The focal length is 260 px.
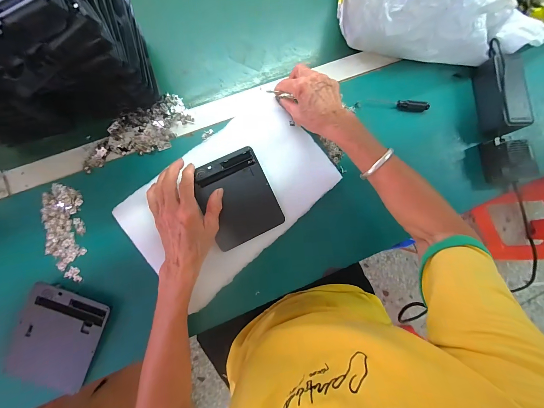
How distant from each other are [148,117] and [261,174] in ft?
0.692

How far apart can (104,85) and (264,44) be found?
10.50 inches

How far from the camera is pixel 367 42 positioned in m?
0.444

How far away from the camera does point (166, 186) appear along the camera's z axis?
34.4cm

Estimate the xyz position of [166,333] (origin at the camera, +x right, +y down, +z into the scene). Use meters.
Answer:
(-0.135, 0.165, 0.328)

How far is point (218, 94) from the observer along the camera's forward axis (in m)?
0.443

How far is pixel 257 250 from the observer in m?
0.407

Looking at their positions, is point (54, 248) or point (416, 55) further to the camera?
point (416, 55)

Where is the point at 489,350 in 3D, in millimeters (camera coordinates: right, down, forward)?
(179, 121, 212)

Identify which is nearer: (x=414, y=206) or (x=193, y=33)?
(x=414, y=206)

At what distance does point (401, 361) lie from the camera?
0.248 meters

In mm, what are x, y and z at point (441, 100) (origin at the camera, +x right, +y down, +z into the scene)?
(309, -189, 470)

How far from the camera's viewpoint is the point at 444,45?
17.04 inches

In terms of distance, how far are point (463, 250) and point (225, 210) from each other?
315mm

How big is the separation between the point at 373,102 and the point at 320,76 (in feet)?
0.444

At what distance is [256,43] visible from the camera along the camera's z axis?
453 mm

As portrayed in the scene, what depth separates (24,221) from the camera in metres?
0.381

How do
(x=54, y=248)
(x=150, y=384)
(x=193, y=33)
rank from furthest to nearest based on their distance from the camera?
(x=193, y=33), (x=54, y=248), (x=150, y=384)

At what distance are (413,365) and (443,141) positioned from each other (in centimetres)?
38.7

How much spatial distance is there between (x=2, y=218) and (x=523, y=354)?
63.2 cm

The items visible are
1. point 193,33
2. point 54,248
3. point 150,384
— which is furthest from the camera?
point 193,33

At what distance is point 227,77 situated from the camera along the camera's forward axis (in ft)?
1.463

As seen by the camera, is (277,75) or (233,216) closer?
(233,216)
